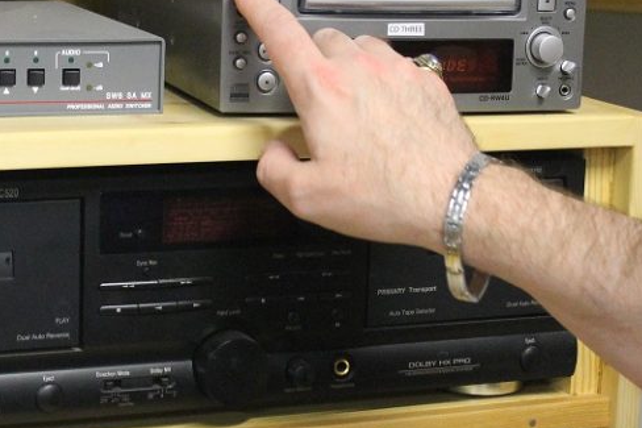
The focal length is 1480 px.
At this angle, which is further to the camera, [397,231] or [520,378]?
[520,378]

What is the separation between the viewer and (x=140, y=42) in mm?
874

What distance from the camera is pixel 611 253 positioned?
81 cm

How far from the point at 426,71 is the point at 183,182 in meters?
0.16

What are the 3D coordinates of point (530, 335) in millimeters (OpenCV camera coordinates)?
(139, 80, 999)

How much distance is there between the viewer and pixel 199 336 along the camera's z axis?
902 millimetres

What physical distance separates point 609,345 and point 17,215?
339 mm

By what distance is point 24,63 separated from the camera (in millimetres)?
846

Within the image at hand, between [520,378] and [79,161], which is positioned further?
[520,378]

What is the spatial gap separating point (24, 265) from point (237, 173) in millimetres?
143

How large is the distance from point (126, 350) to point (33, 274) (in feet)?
0.25

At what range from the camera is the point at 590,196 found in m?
1.00

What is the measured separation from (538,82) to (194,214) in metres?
0.23

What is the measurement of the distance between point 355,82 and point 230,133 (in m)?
0.09

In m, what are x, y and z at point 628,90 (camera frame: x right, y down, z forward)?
(0.28, -0.11, 1.36)

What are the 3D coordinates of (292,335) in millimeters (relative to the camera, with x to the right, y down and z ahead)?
(-18, 75, 927)

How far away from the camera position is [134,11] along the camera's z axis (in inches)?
40.5

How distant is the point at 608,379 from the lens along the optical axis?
1.02 metres

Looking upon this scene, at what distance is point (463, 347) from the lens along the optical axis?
98cm

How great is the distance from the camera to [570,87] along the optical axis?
95cm
